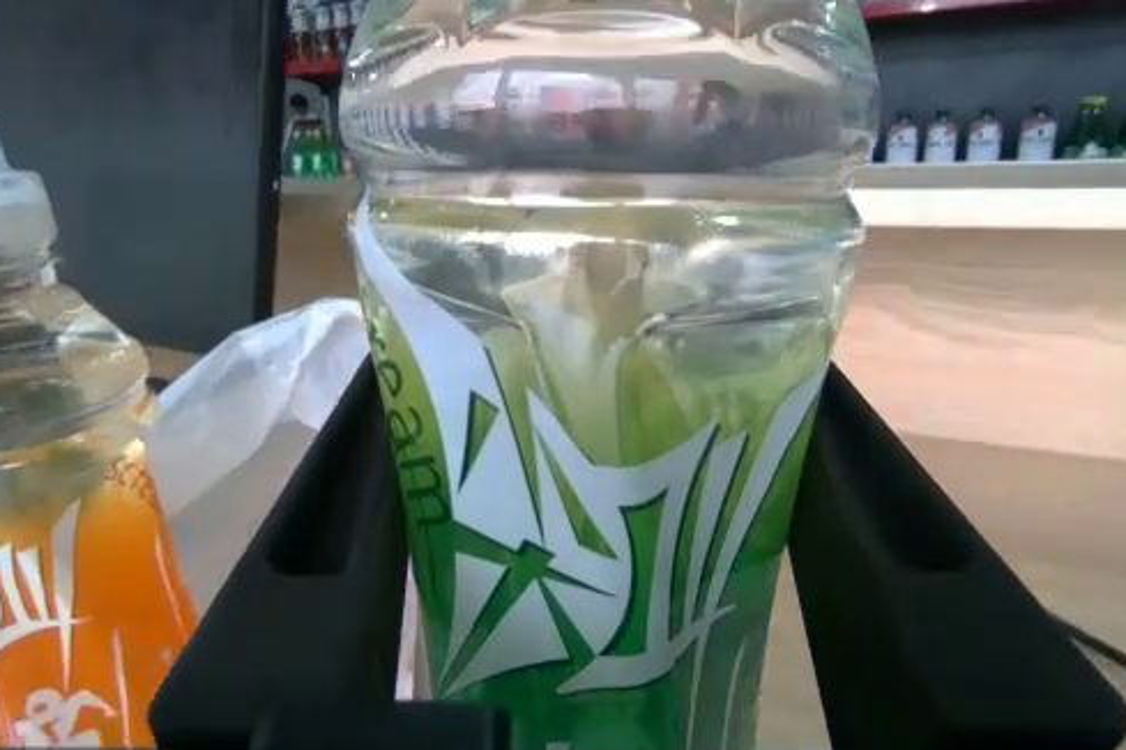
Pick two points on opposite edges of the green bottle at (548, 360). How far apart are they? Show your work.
True size ~ 5.3 cm
Endpoints: (374, 360), (830, 360)
Apparent size = 830 - 374 = 456 px
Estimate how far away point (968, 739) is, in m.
0.06
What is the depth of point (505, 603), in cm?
8.8
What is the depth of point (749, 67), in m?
0.07
